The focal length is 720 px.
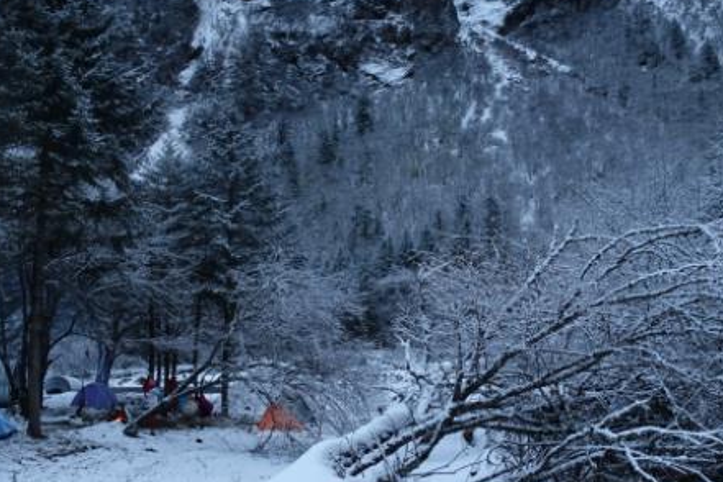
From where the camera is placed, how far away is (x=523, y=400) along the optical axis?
5982 millimetres

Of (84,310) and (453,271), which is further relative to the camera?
(84,310)

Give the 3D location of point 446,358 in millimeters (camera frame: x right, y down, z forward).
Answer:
(896, 1233, 7525)

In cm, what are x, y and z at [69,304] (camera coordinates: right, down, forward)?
(-793, 172, 1962)

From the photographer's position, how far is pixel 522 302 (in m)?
6.15

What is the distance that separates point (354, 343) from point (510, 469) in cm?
1251

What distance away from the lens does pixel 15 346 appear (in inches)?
1002

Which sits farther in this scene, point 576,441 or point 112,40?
point 112,40

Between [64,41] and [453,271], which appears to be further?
[64,41]

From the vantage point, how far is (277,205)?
2292 centimetres

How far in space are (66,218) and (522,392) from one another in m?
13.4

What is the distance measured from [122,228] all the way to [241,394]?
24.1 feet

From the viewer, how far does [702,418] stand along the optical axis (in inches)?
222

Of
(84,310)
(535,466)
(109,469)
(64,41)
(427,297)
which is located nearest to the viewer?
(535,466)

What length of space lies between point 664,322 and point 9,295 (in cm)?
2093

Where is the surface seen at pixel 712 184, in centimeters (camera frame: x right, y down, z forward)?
(598, -96, 1220)

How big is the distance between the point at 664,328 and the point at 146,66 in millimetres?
15293

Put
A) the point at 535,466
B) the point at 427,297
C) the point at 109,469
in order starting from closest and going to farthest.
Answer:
the point at 535,466, the point at 427,297, the point at 109,469

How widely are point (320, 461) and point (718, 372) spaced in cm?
322

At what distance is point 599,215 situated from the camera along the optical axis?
68.7 ft

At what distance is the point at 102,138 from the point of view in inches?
620

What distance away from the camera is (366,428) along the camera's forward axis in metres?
6.05

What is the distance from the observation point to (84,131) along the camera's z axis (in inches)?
600
